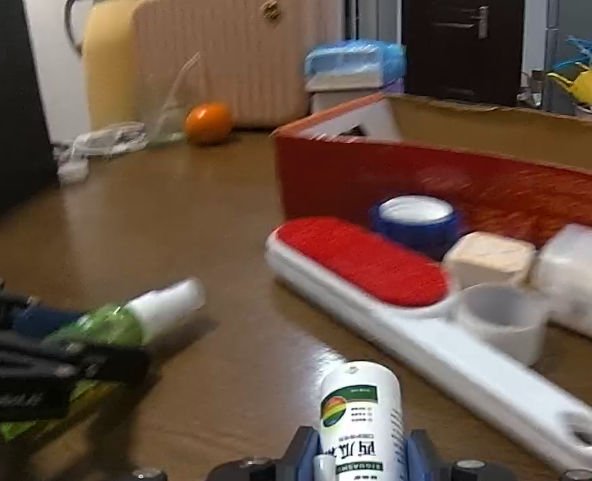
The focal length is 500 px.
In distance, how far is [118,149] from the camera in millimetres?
685

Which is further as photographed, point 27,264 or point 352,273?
point 27,264

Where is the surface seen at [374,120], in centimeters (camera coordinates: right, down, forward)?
(7.8, -12.5, 50.6)

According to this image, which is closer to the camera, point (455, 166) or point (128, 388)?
point (128, 388)

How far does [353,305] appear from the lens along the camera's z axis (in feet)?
0.783

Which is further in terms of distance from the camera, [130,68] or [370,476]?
[130,68]

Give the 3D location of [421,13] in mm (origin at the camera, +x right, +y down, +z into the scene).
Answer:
(1121, -2224, 4381)

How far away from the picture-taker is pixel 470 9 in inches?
163.97

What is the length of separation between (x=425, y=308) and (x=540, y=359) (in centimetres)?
6.4

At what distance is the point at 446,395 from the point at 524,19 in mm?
4758

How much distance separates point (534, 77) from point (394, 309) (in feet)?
14.279

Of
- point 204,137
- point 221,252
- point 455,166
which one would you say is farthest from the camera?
point 204,137

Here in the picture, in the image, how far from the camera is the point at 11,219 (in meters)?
0.494

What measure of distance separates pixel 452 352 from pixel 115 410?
6.03 inches

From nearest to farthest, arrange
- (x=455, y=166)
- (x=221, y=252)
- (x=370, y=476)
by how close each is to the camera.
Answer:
(x=370, y=476), (x=455, y=166), (x=221, y=252)

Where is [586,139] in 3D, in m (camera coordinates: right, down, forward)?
(0.286, -0.113, 0.438)

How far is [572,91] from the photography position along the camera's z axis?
2.390 metres

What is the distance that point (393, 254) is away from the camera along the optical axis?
0.263m

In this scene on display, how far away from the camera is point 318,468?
11.5 cm

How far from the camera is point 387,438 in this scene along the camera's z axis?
0.397 feet

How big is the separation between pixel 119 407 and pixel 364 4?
4233 mm

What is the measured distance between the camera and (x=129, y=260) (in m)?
0.357

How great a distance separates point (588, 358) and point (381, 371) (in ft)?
0.459
